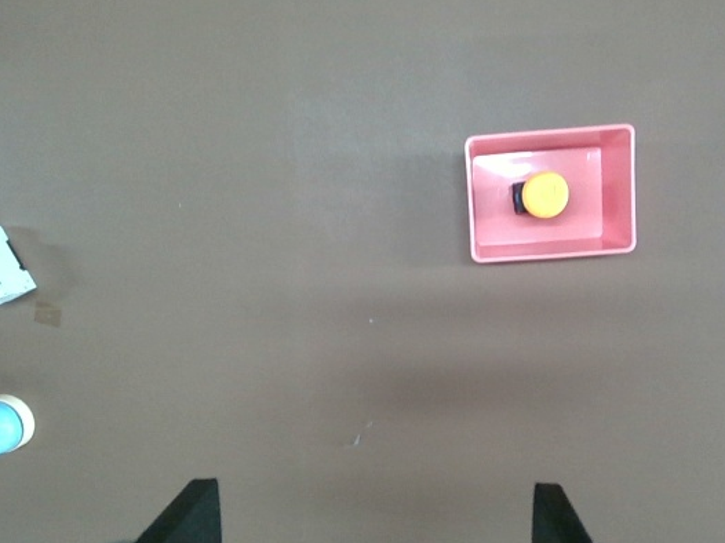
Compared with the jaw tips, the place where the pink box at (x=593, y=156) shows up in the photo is higher.
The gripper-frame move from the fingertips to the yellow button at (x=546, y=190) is 123 millimeters right, 120 millimeters up and 299 millimeters forward.
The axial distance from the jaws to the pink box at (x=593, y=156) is 373 millimeters.
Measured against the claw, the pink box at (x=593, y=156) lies right.
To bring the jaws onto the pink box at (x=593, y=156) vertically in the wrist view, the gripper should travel 160 millimeters up.
